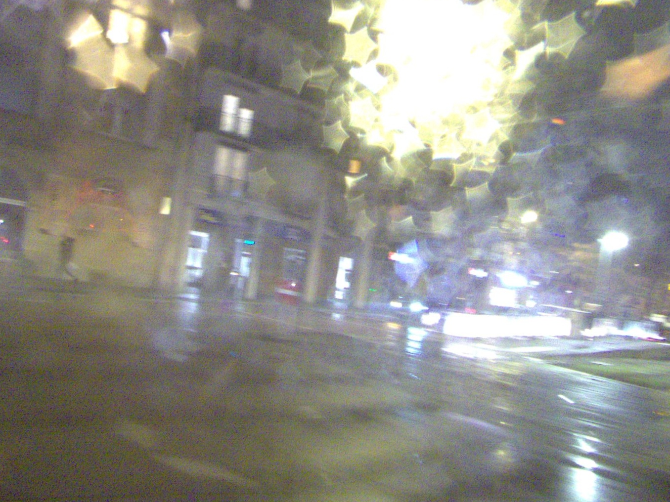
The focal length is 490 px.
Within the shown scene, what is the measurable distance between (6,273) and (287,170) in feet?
43.6

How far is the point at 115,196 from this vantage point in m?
19.4

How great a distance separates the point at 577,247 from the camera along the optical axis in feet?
151

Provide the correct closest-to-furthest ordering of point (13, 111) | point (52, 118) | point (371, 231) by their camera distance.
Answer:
point (13, 111)
point (52, 118)
point (371, 231)

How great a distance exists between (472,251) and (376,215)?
6.80 meters

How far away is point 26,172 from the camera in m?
17.0

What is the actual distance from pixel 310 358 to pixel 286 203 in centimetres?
1641

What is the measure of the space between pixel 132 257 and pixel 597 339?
819 inches

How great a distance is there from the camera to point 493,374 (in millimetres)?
10316

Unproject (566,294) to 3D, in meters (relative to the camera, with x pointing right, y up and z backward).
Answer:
(23.47, -4.29, -52.04)

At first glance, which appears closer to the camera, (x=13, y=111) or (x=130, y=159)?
(x=13, y=111)

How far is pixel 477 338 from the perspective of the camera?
1788cm

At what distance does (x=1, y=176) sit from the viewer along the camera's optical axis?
55.0 feet

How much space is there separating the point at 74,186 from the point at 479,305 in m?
33.9

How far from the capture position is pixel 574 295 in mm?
53169

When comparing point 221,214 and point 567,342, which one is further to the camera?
point 221,214

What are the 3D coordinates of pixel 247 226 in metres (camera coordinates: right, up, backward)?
(-4.32, 1.16, -23.64)

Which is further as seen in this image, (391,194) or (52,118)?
(391,194)

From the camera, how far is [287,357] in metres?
10.7

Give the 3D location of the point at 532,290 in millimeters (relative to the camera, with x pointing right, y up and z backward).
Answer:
(18804, -3746, -48686)

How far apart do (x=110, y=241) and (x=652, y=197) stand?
68.6 meters

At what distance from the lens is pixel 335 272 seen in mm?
32076

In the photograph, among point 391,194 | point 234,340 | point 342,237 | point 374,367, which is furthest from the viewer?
point 391,194
